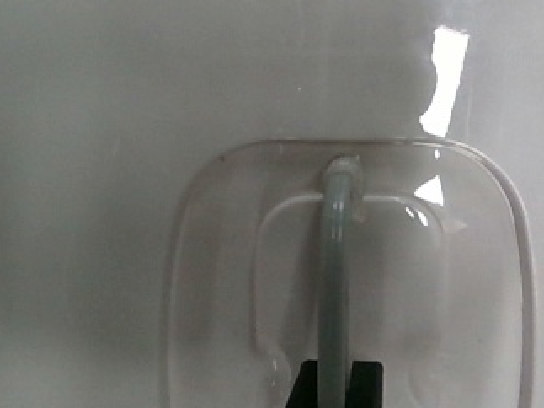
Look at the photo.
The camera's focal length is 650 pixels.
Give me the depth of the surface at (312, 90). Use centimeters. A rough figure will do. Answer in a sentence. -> The distance between the lens and the surface at (312, 90) is 16 centimetres.
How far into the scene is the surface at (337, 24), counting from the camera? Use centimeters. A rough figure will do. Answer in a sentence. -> The surface at (337, 24) sits 16 centimetres from the camera.
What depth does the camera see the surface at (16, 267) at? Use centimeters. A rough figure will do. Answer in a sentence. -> The camera is separated from the surface at (16, 267) by 18 centimetres.
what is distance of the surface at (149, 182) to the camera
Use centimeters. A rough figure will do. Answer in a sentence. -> Seen from the camera, the surface at (149, 182) lies at a depth of 17 centimetres.
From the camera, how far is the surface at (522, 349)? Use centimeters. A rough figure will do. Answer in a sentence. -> The image puts the surface at (522, 349) at a depth of 17 centimetres.
